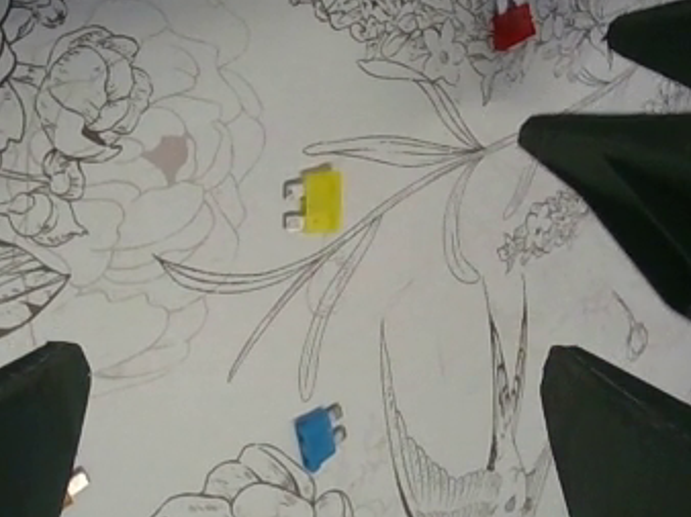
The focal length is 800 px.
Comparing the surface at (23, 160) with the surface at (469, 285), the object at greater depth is the surface at (469, 285).
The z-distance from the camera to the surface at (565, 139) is 24.6 cm.
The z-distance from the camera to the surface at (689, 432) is 9.8 cm.
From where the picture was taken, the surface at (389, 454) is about 30.2 cm away.
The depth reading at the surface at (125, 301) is 21.2 cm.
